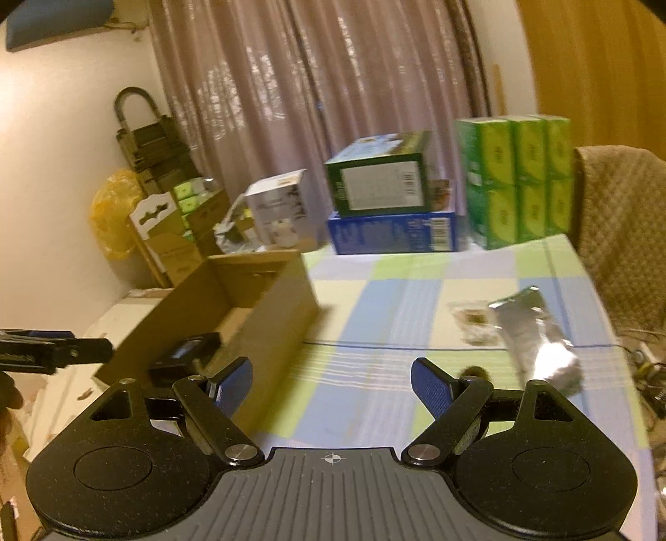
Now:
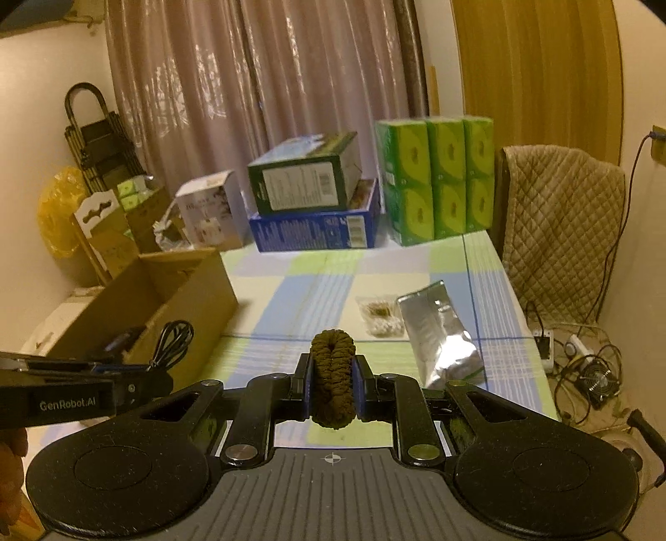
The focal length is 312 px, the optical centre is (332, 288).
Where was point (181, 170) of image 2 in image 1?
[240, 172]
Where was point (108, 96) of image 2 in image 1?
[159, 100]
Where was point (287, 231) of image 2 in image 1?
[368, 233]
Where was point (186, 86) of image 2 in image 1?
[241, 88]
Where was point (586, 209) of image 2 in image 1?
[654, 211]
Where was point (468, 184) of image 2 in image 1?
[548, 185]
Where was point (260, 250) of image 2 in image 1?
[338, 252]
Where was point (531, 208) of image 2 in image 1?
[605, 210]
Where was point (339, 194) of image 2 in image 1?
[422, 195]
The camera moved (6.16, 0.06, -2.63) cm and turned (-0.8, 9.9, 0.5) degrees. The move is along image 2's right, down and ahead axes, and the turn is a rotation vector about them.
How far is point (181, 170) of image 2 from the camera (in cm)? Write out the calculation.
In image 1: (240, 172)
Lens distortion: too large to triangulate
Depth ≈ 171.5 cm
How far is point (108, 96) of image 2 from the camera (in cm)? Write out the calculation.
In image 1: (159, 100)
Lens distortion: too large to triangulate
Depth ≈ 141.5 cm
